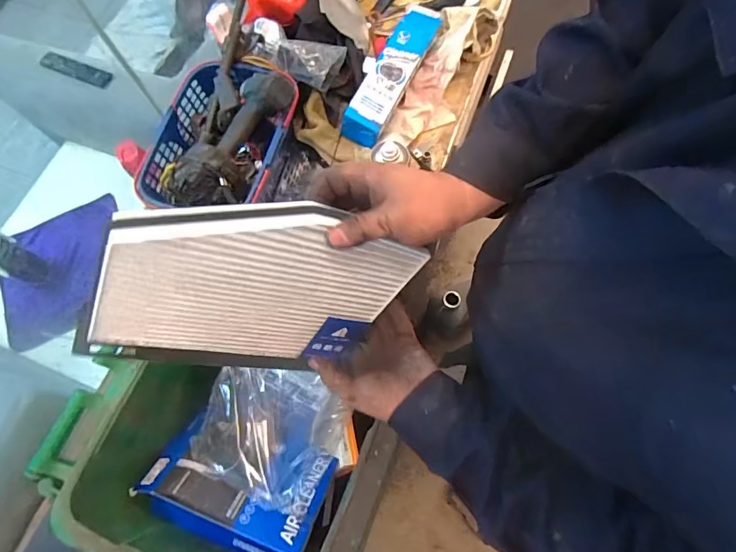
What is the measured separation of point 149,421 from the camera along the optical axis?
2.826 ft

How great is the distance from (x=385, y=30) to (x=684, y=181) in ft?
2.860

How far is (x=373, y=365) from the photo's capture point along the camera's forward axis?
49.3 cm

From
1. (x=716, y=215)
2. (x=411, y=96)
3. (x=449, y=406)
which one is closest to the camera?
(x=716, y=215)

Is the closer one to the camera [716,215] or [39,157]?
[716,215]

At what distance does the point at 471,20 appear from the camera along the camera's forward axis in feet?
2.774

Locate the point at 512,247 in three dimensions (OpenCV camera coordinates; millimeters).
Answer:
(126, -25, 386)

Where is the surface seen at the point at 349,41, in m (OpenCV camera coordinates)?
(-0.032, -0.423, 0.797)

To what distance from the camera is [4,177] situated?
5.575 ft

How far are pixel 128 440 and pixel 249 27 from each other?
2.638 ft

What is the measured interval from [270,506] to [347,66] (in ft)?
2.619

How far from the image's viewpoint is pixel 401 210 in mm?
363

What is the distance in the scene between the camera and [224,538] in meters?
0.785

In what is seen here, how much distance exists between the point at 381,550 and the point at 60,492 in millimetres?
868

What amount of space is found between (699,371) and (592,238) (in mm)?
110

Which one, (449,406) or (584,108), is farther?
(449,406)

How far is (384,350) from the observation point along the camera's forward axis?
495 mm

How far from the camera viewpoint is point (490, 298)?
42.4cm

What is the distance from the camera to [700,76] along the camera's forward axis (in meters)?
0.253

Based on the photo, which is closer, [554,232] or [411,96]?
[554,232]

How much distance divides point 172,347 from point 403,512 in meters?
1.072

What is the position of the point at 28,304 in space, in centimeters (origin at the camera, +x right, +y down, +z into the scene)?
(-87.2, 7.4, 113.9)

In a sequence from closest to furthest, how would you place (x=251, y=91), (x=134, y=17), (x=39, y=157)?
(x=251, y=91) → (x=134, y=17) → (x=39, y=157)
